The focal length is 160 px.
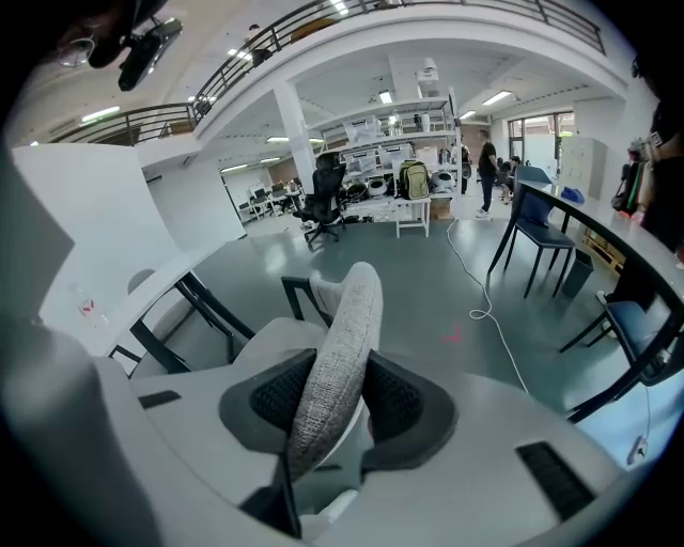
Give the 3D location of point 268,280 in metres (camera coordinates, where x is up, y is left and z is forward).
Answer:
(-0.103, 0.847, 1.790)

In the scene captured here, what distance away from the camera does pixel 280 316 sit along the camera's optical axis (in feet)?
4.16

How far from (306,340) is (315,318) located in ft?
2.18

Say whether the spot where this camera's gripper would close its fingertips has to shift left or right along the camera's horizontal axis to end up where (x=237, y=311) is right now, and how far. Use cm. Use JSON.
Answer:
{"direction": "left", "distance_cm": 104.4}

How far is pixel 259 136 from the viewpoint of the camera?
11.823ft

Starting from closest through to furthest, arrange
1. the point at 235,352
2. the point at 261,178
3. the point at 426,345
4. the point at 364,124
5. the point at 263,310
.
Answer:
the point at 426,345 < the point at 235,352 < the point at 263,310 < the point at 364,124 < the point at 261,178

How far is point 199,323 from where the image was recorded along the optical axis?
1398 mm

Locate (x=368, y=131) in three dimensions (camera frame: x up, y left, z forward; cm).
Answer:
(182.5, -34.8, 170.8)

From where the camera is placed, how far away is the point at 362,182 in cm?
247.3

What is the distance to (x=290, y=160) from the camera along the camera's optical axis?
17.695 feet

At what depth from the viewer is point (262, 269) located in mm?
2056

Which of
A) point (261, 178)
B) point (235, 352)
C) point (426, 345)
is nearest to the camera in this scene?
point (426, 345)

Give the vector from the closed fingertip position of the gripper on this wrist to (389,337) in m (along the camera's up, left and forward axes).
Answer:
(-0.338, -0.294, 0.799)

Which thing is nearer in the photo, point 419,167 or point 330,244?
point 419,167

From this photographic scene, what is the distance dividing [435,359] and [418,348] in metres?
0.11

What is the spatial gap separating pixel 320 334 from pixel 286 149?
701.3 cm

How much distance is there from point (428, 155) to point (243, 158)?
20.485 feet

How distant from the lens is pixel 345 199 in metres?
2.36

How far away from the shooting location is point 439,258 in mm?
1380

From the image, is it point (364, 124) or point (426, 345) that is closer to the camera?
point (426, 345)

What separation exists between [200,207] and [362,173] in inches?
184.90

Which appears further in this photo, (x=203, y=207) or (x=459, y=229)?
(x=203, y=207)

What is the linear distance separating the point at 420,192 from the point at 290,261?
68.54 inches

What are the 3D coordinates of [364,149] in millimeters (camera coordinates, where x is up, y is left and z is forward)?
(1705, -326, 1918)

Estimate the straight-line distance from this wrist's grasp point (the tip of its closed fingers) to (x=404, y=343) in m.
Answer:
0.90

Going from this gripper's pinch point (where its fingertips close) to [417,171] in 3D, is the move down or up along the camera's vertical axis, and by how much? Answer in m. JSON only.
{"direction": "up", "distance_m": 1.087}

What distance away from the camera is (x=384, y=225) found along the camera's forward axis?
226.1 cm
